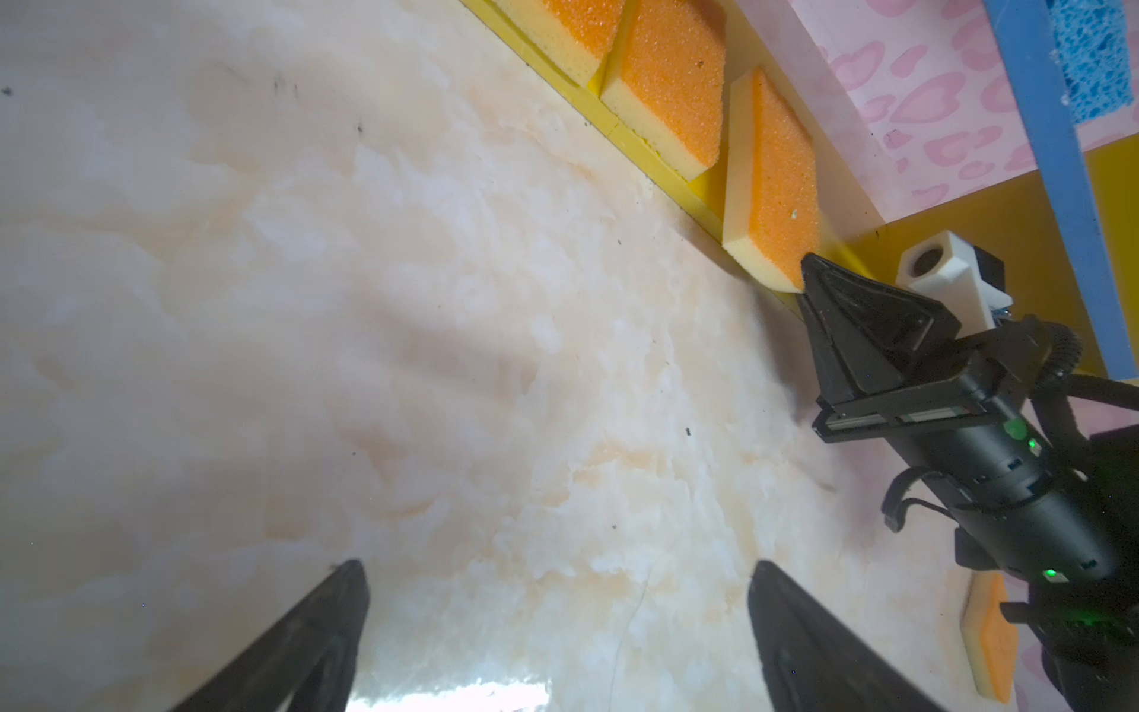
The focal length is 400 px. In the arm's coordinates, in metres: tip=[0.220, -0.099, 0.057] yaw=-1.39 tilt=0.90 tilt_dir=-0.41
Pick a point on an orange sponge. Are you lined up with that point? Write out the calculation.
Orange sponge: pixel (773, 194)
Where the gripper would land if lowered straight down: (462, 548)
Offset right in the picture ≈ 0.165 m
Offset up in the picture ≈ 0.168 m
Picture right, in the arm's axes = (cos(yaw), sin(yaw)) = (cos(-1.39), sin(-1.39)) = (0.180, -0.984)
Picture up, in the arm's axes = (-sin(yaw), cos(yaw)) = (0.984, 0.180)
Move = offset right × picture right + offset up × picture up = 0.165 × (0.180, -0.984) + 0.168 × (0.984, 0.180) = (0.195, -0.132) m
New position = tip + move = (0.220, -0.099) + (0.195, -0.132) = (0.415, -0.231) m
Length of the move = √(0.195² + (-0.132)²) = 0.235 m
Lined up (within 0.02 m)? 0.235 ≥ 0.02, so no
